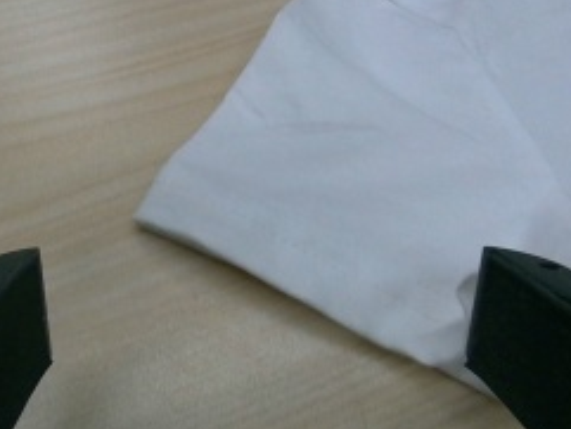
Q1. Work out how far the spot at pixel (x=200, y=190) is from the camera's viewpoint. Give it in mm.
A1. about 143 mm

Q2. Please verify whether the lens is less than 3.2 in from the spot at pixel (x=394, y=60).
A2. no

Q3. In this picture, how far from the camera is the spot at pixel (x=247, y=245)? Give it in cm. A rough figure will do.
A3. about 14 cm

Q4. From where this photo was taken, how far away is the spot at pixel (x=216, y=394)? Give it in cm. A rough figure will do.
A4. about 11 cm

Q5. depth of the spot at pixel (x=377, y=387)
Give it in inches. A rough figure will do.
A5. about 5 in

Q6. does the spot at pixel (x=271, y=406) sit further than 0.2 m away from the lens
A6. no

